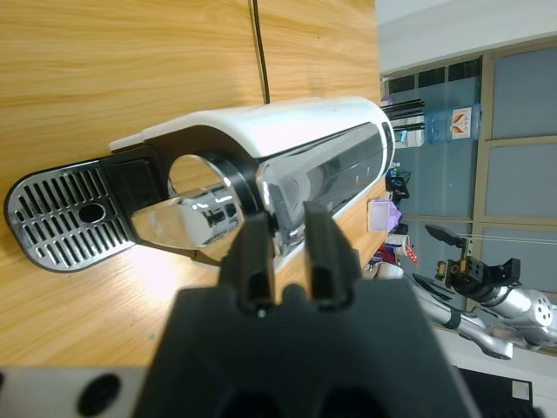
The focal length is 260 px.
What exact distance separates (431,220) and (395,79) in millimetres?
1252

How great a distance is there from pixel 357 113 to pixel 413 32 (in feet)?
6.892

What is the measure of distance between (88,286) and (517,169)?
8.368 feet

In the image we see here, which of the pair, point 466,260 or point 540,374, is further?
point 540,374

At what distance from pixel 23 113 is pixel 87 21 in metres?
0.105

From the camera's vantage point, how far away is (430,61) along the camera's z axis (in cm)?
175.9

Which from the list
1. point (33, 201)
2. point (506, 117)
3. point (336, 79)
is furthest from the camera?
point (506, 117)

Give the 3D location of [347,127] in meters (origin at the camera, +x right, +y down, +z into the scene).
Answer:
(0.046, -0.072, 0.189)

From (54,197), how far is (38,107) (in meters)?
0.078

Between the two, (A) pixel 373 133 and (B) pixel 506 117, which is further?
(B) pixel 506 117

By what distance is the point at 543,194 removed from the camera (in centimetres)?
183.3

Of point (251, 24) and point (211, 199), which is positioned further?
point (251, 24)

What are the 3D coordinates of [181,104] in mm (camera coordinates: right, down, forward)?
(-123, -145, 310)

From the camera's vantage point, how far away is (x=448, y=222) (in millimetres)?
2265

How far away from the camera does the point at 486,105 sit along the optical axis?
185.0 cm

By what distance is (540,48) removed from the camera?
1563mm

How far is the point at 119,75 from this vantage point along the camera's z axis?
0.255 m

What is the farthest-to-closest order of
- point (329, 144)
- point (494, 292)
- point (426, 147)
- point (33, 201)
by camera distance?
point (426, 147), point (494, 292), point (33, 201), point (329, 144)

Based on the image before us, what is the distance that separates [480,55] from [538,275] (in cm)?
173.2

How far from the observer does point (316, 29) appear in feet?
1.734

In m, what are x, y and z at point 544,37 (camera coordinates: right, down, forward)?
(1.546, -1.115, 1.431)

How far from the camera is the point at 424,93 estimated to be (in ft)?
6.708

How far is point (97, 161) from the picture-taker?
22.3 centimetres
